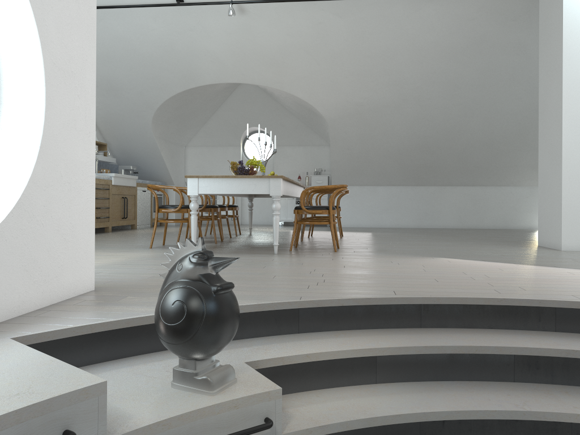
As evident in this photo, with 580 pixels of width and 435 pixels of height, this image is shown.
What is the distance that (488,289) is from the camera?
3.06 m

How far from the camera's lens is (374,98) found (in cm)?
898

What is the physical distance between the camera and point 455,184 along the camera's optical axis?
423 inches

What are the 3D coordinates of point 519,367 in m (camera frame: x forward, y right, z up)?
(2.45, 1.12, -0.80)

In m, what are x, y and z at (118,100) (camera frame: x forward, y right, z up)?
(9.44, -3.22, 1.92)

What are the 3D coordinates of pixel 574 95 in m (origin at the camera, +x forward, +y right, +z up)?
(5.70, 3.23, 1.22)

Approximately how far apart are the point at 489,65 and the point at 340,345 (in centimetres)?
717

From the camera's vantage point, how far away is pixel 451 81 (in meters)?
8.56

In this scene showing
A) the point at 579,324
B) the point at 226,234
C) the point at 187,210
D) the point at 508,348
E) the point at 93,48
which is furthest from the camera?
the point at 226,234

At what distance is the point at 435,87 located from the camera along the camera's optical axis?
8683mm

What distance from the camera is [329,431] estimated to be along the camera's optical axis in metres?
1.97

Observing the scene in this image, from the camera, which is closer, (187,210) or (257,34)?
(187,210)

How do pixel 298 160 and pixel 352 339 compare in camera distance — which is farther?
pixel 298 160

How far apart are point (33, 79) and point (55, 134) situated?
283 mm

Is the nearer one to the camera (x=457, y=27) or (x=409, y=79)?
(x=457, y=27)

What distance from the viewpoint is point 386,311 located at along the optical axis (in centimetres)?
279

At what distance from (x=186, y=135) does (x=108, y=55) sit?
125 inches

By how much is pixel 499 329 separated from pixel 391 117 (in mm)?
6963

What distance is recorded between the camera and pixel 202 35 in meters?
8.16

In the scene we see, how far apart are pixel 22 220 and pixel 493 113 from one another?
852 centimetres

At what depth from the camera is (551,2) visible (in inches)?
237

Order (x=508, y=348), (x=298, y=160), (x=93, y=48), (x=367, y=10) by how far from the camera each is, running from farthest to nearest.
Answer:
(x=298, y=160) > (x=367, y=10) > (x=93, y=48) > (x=508, y=348)

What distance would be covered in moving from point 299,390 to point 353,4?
6.55 metres
